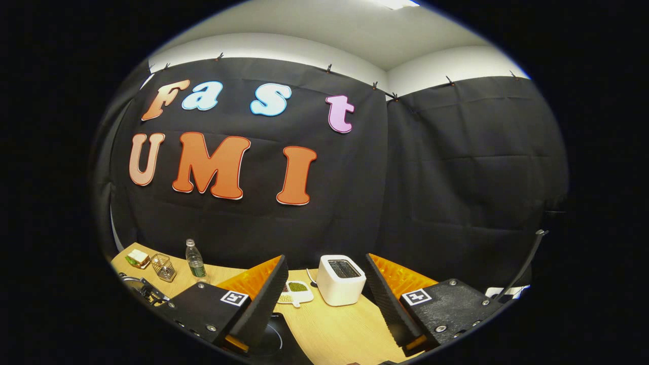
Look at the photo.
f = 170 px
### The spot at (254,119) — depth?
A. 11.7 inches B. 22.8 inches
B.

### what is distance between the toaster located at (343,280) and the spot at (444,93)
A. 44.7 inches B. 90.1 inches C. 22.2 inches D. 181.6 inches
A.

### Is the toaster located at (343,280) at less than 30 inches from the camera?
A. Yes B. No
A.

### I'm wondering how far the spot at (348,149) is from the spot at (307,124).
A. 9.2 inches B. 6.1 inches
A.

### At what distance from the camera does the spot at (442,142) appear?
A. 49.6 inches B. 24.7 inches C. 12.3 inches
B.

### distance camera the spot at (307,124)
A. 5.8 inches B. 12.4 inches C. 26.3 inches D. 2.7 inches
C.

